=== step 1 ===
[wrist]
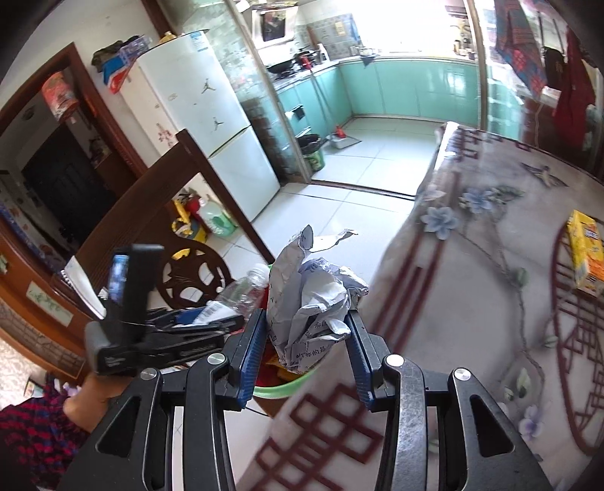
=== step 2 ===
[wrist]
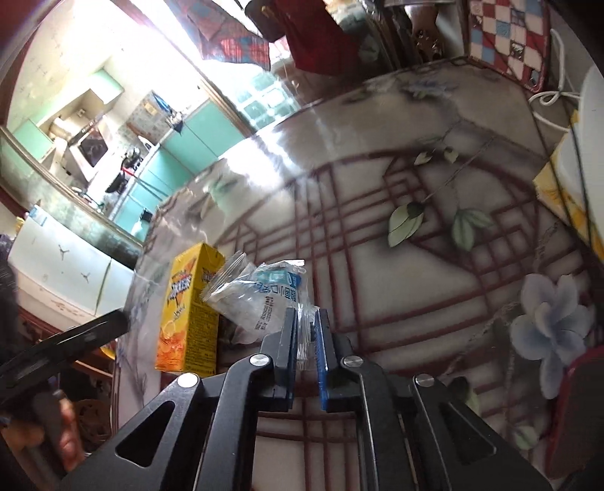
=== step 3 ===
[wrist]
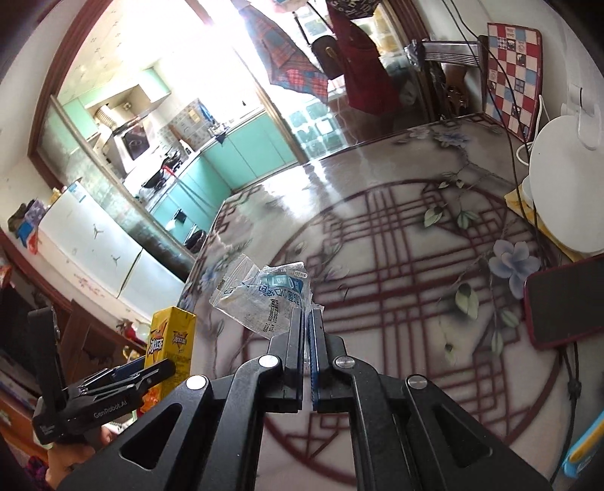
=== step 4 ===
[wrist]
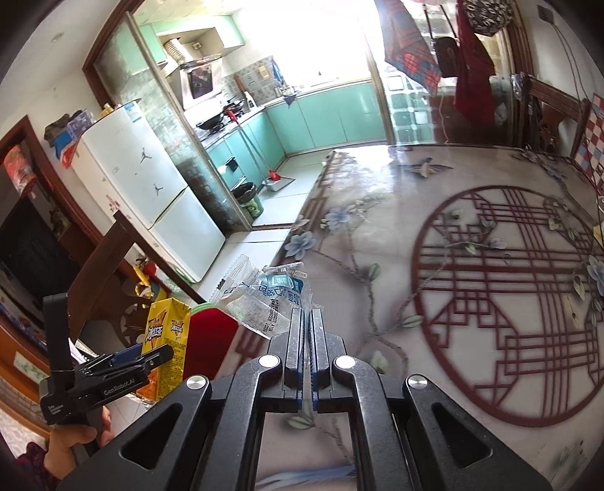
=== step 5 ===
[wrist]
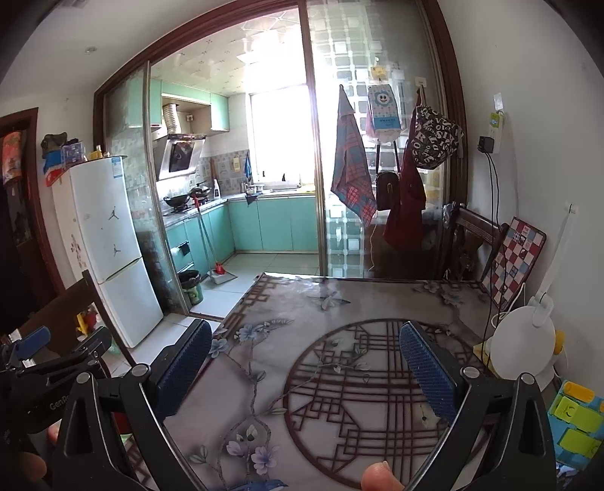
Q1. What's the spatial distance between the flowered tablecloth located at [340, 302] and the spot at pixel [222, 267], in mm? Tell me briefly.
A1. Best guess: 2320 mm.

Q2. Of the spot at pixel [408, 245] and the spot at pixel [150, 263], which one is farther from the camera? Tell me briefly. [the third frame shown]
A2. Farther: the spot at pixel [150, 263]

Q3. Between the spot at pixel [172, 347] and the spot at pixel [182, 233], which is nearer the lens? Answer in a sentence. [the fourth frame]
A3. The spot at pixel [172, 347] is in front.

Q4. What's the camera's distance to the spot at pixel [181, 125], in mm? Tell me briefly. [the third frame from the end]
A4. Roughly 2629 mm from the viewpoint.

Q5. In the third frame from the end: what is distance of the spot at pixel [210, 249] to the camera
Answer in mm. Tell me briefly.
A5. 539 mm, roughly.

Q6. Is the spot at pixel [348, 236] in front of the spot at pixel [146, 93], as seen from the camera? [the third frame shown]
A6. yes

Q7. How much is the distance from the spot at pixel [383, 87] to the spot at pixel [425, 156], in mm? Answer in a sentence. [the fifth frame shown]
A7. The distance is about 394 mm.

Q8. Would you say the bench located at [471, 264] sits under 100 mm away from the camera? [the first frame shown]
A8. no

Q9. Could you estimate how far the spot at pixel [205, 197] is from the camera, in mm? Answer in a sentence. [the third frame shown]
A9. It's about 2395 mm away.

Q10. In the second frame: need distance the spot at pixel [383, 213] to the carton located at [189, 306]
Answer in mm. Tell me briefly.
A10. Around 173 mm, point to point.

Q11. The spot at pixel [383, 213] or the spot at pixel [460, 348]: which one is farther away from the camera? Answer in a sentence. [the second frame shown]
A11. The spot at pixel [383, 213] is deeper.

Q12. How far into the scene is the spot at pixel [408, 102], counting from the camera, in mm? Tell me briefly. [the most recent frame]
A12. Maybe 880 mm.

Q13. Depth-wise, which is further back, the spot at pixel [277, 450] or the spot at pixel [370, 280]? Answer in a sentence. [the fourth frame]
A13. The farther one is the spot at pixel [370, 280].

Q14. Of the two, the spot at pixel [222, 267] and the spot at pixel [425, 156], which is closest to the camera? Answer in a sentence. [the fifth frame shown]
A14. The spot at pixel [425, 156] is closest.

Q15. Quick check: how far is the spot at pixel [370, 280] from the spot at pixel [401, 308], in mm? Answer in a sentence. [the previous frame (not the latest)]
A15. It comes to 63 mm.

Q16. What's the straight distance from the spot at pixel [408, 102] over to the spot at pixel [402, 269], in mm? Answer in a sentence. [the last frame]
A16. The distance is about 896 mm.

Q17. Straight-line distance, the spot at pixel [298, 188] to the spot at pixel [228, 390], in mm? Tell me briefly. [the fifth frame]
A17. ~2715 mm

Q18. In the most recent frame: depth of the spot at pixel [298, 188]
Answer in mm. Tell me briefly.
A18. Around 2868 mm.

